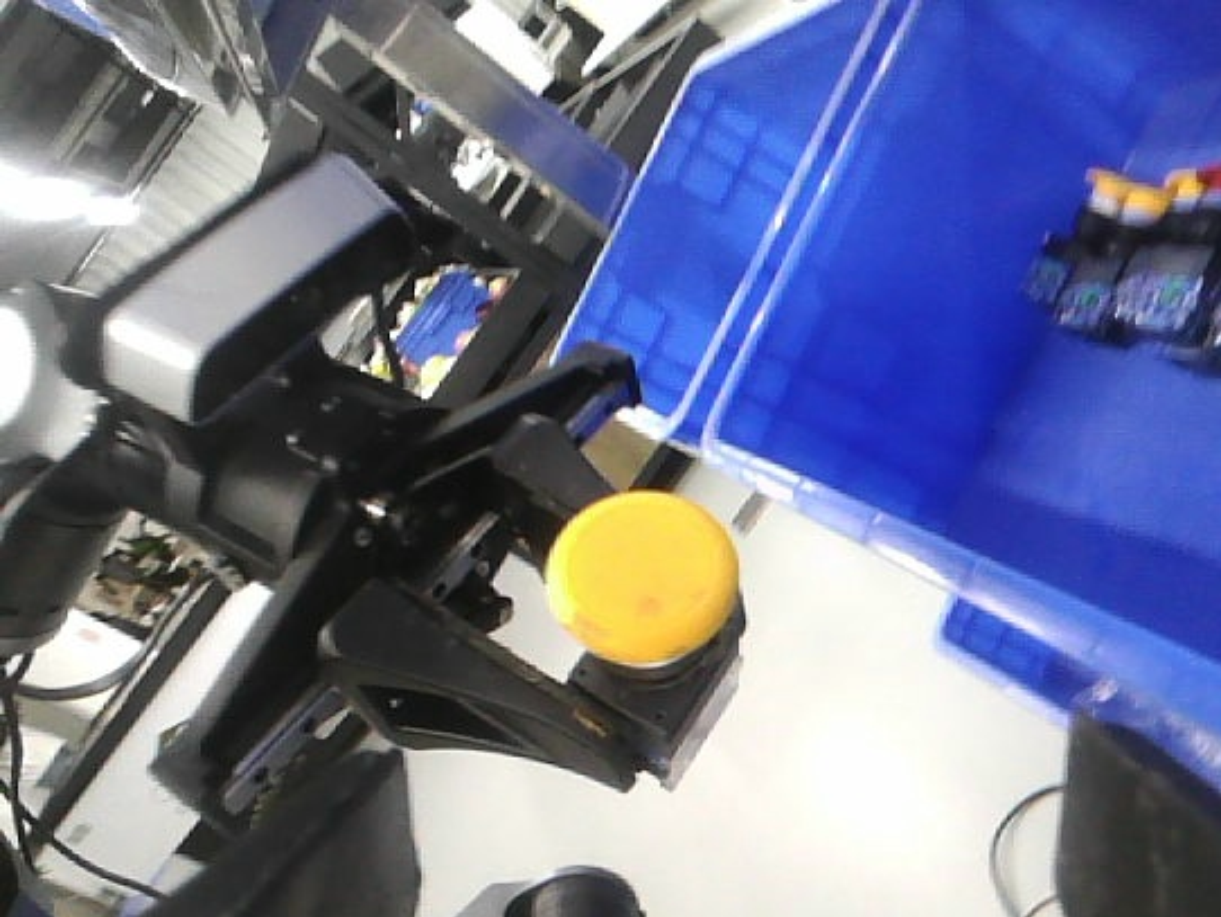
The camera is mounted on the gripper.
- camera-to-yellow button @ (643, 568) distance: 0.22 m.
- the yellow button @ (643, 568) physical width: 0.04 m.
